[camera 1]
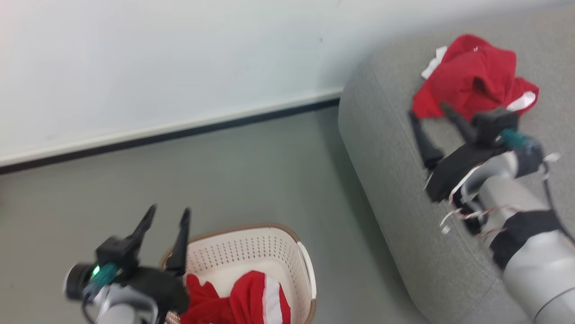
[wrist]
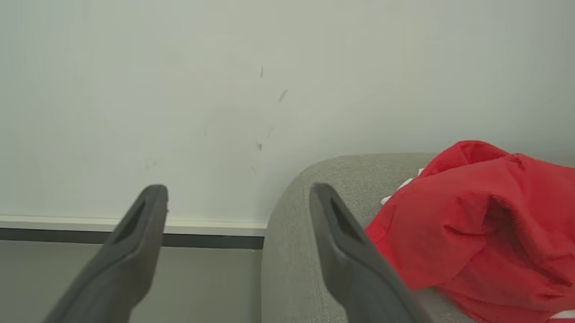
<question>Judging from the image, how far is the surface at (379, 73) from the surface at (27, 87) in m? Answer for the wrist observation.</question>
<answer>about 0.524 meters</answer>
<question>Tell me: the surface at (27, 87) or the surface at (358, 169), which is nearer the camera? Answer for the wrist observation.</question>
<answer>the surface at (358, 169)</answer>
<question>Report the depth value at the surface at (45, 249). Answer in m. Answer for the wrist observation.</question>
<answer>about 0.674 meters</answer>
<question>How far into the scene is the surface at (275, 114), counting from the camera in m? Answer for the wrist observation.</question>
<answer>about 0.551 meters</answer>
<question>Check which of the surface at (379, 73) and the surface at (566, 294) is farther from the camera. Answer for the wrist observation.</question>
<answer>the surface at (379, 73)</answer>
